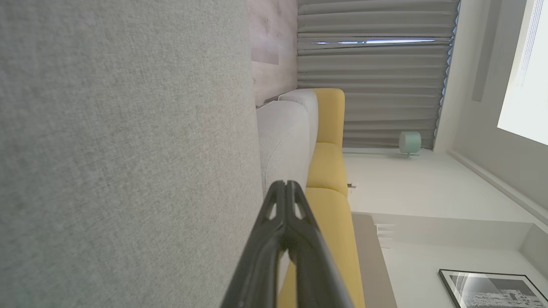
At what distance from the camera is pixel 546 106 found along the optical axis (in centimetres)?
206.2

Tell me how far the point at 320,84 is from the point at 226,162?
352.7 centimetres

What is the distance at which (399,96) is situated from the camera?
3.372 meters

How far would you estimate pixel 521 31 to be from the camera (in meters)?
2.184

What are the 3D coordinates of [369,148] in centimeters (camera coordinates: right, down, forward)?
(147.5, -8.8, 366.5)

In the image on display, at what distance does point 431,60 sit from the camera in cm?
316.0

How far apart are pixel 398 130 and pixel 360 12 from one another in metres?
1.696

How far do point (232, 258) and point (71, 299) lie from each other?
17.5 cm

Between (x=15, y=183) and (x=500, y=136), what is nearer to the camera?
(x=15, y=183)

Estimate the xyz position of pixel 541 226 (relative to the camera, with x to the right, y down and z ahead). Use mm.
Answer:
(2032, 547, 1618)

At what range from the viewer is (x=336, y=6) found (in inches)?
126.75

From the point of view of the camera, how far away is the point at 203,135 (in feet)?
0.669

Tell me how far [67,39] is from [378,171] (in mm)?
3001

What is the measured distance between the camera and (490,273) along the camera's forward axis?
1536 millimetres

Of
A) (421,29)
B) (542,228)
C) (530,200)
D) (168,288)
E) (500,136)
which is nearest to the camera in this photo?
(168,288)

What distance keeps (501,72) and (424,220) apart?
200.8cm

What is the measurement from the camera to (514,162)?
2213mm

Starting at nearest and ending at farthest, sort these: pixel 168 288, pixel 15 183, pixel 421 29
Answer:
pixel 15 183 → pixel 168 288 → pixel 421 29

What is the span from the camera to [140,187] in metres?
0.140

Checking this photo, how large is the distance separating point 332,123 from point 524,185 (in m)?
1.927

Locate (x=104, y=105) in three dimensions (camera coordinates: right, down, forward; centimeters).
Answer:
(-8.2, -2.3, 11.9)

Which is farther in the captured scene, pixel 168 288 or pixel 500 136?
pixel 500 136

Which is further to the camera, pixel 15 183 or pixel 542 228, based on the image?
pixel 542 228
